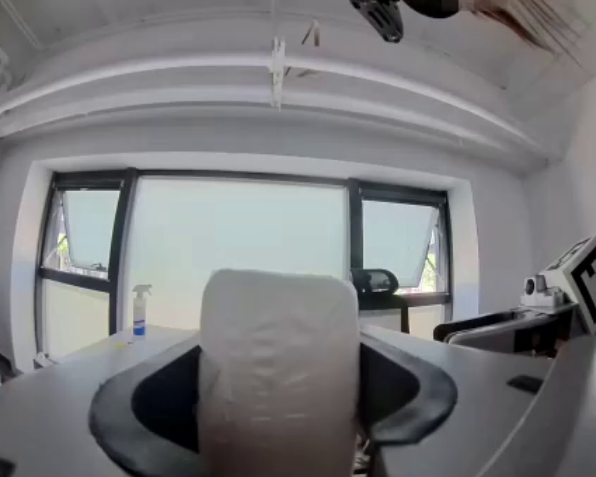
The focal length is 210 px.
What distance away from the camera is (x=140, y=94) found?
0.754 meters

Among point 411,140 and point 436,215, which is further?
point 436,215

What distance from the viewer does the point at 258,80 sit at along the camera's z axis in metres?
0.828

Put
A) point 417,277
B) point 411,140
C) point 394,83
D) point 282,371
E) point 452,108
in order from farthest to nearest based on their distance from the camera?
point 417,277
point 411,140
point 452,108
point 394,83
point 282,371

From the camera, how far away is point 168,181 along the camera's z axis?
133.1 centimetres

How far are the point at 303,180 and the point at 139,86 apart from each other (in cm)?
112.6

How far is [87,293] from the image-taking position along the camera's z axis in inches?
44.74

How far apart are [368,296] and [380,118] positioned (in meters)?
1.000

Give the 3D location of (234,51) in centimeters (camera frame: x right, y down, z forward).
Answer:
(-23.7, -74.2, 63.6)

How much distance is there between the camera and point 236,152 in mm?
1081

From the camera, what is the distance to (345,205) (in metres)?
1.478

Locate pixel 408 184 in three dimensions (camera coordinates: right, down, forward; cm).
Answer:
(84.7, -40.0, 149.6)

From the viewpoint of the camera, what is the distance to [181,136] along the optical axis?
3.407 ft

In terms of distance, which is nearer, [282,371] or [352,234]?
[282,371]

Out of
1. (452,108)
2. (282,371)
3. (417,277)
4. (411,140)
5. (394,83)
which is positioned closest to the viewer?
(282,371)

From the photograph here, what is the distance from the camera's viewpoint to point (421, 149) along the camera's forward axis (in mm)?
1286

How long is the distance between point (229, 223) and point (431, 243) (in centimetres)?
164.0

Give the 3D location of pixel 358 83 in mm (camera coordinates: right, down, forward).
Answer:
(315, -765, 890)

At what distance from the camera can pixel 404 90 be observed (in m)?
0.929

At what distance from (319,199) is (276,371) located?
1460 mm

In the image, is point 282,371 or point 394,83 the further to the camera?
point 394,83

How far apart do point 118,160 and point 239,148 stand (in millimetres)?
845

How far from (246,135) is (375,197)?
97.7cm
